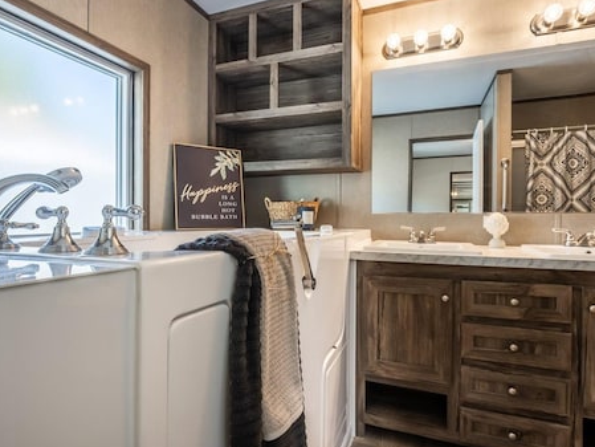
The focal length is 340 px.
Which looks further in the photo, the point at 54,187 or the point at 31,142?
the point at 31,142

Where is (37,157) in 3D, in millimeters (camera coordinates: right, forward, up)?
(-1061, 1441, 276)

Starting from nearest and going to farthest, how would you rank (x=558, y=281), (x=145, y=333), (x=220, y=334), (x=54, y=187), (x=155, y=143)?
(x=145, y=333) → (x=220, y=334) → (x=54, y=187) → (x=558, y=281) → (x=155, y=143)

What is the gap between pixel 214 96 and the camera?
217 centimetres

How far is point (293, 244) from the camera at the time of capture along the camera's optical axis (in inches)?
43.3

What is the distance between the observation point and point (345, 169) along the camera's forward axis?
6.61 feet

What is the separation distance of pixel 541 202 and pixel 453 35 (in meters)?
1.06

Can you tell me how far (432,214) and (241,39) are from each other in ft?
5.61

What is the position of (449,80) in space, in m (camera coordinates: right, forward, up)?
(0.90, 1.94, 0.85)

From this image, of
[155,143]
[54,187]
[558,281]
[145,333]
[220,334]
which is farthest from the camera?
[155,143]

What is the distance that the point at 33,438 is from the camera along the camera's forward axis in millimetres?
444

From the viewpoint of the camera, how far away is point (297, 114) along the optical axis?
1980mm

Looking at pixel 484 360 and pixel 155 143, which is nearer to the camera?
pixel 484 360

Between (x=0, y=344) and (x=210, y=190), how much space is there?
174 cm

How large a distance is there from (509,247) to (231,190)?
1.65 metres

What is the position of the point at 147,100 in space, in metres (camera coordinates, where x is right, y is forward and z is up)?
(-0.78, 1.80, 0.65)

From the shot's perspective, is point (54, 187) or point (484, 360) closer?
point (54, 187)

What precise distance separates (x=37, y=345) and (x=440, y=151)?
2018 millimetres

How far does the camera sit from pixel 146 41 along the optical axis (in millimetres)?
1770

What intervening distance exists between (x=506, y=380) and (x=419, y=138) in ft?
4.31

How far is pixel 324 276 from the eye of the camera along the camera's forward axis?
1.27 m

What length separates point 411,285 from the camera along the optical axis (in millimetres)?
1557

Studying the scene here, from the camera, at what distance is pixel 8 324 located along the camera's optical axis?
1.38 feet
